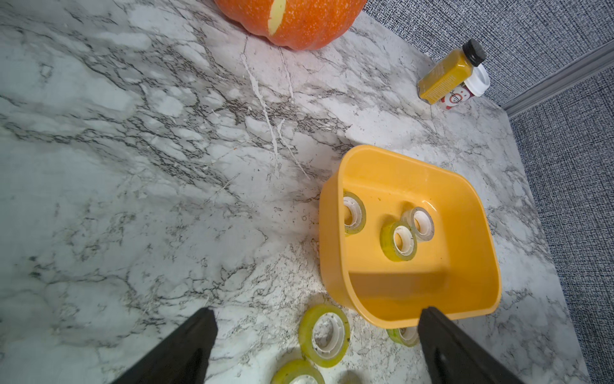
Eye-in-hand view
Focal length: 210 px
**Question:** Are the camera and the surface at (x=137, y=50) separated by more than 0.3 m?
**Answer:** no

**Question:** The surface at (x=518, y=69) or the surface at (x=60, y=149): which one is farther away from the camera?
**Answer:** The surface at (x=518, y=69), it's more distant.

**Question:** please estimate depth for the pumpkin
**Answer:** Close to 0.23 m.

